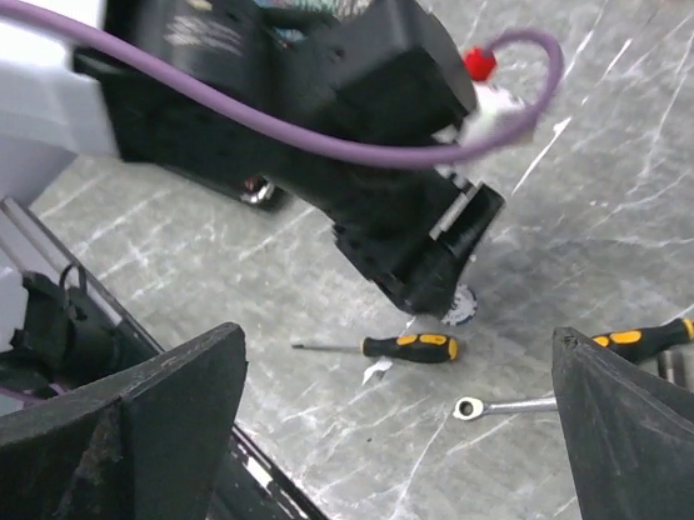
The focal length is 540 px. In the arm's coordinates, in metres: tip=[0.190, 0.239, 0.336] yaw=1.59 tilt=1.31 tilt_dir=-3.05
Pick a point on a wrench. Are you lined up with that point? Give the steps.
Wrench: pixel (470, 408)
Going straight down, the gripper lands at: (514, 454)
Error right in the picture ≈ -0.033 m
Error up in the picture ≈ 0.038 m
Picture right, in the arm's axes = (cos(yaw), sin(yaw)) = (cos(1.59), sin(1.59)) = (-0.019, 1.000)
Picture up, in the arm's axes = (-sin(yaw), cos(yaw)) = (-1.000, -0.019)
Move = error right × picture right + error up × picture up = -0.033 × (-0.019, 1.000) + 0.038 × (-1.000, -0.019) = (-0.037, -0.034) m
Target = tip + move = (0.190, 0.239) + (-0.037, -0.034) = (0.153, 0.205) m
Distance to move = √((-0.037)² + (-0.034)²) = 0.050 m
Lined up (within 0.02 m)? 0.050 ≥ 0.02, so no
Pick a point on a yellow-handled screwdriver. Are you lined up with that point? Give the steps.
Yellow-handled screwdriver: pixel (427, 348)
Going straight down, the gripper lands at: (514, 454)
Error right in the picture ≈ -0.065 m
Error up in the picture ≈ 0.085 m
Picture right, in the arm's axes = (cos(yaw), sin(yaw)) = (cos(1.59), sin(1.59)) = (-0.019, 1.000)
Picture up, in the arm's axes = (-sin(yaw), cos(yaw)) = (-1.000, -0.019)
Move = error right × picture right + error up × picture up = -0.065 × (-0.019, 1.000) + 0.085 × (-1.000, -0.019) = (-0.084, -0.067) m
Target = tip + move = (0.190, 0.239) + (-0.084, -0.067) = (0.106, 0.172) m
Distance to move = √((-0.084)² + (-0.067)²) = 0.107 m
Lined up (within 0.02 m)? 0.107 ≥ 0.02, so no
